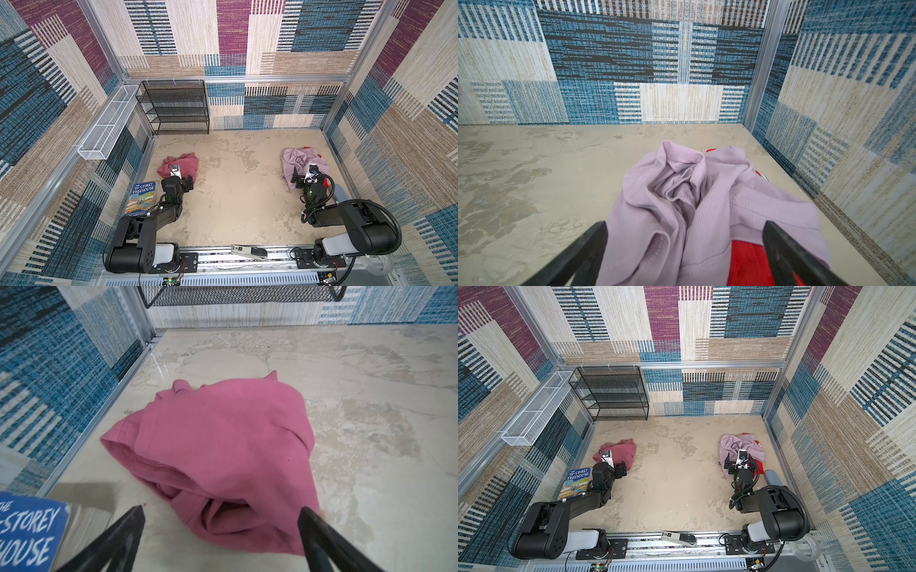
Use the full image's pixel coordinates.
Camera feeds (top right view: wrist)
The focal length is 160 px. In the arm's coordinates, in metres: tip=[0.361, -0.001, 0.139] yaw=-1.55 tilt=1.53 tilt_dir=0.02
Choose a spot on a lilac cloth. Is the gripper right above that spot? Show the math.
Lilac cloth: at (681, 198)
Spot straight below the gripper: (679, 269)
Gap right in the picture ≈ 0.001 m
Gap up in the picture ≈ 0.053 m
Picture right, in the arm's axes = (cos(yaw), sin(yaw)) = (cos(-1.55), sin(-1.55)) = (0.021, -1.000)
Picture up, in the arm's axes = (-sin(yaw), cos(yaw)) = (1.000, 0.021)
Move = gap right × picture right + gap up × picture up = 0.001 × (0.021, -1.000) + 0.053 × (1.000, 0.021) = (0.053, 0.000) m
Target = tip + move = (0.361, -0.001) + (0.053, 0.000) = (0.414, -0.001) m
Distance to move = √(0.053² + 0.000²) = 0.053 m
Lined up (within 0.02 m)? 0.053 ≥ 0.02, so no
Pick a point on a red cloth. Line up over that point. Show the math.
Red cloth: at (746, 262)
Spot straight below the gripper: (679, 269)
Gap right in the picture ≈ 0.059 m
Gap up in the picture ≈ 0.015 m
Picture right, in the arm's axes = (cos(yaw), sin(yaw)) = (cos(-1.55), sin(-1.55)) = (0.021, -1.000)
Picture up, in the arm's axes = (-sin(yaw), cos(yaw)) = (1.000, 0.021)
Move = gap right × picture right + gap up × picture up = 0.059 × (0.021, -1.000) + 0.015 × (1.000, 0.021) = (0.016, -0.059) m
Target = tip + move = (0.361, -0.001) + (0.016, -0.059) = (0.377, -0.060) m
Distance to move = √(0.016² + (-0.059)²) = 0.061 m
Lined up to begin with (within 0.02 m)? 0.061 ≥ 0.02, so no
